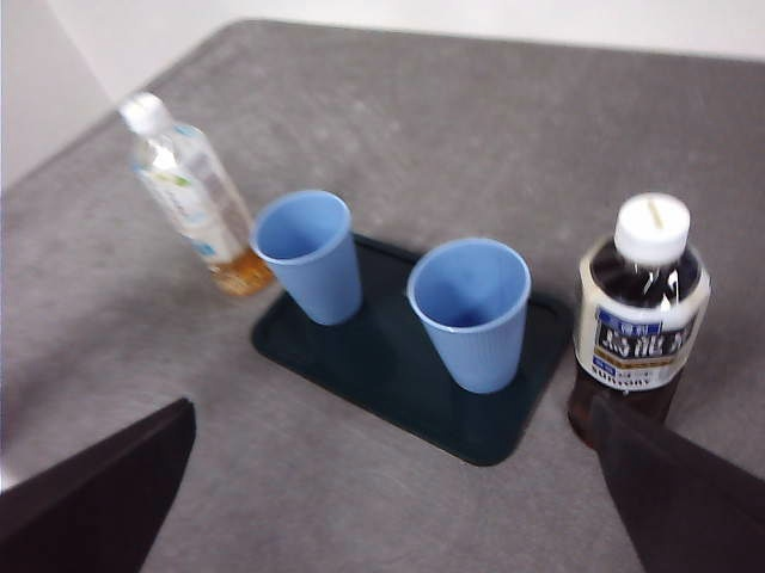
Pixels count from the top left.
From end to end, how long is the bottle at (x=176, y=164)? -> 20.5 cm
